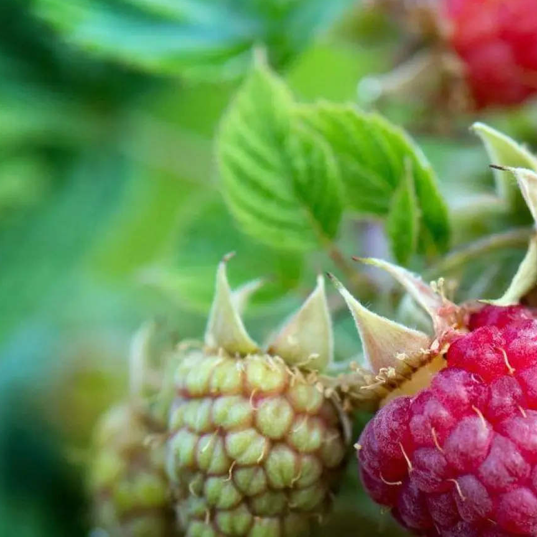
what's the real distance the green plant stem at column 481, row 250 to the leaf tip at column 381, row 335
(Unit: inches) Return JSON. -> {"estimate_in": 0.6}
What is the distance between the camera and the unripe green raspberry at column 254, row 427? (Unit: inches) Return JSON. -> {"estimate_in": 4.2}
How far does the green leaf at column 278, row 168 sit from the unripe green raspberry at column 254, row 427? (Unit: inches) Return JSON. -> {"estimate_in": 1.0}
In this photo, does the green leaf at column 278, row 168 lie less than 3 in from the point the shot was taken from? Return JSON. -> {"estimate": false}
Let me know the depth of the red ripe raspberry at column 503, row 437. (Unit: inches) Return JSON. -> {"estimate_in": 3.8}
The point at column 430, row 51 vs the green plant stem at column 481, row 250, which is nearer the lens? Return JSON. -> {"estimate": "green plant stem at column 481, row 250"}
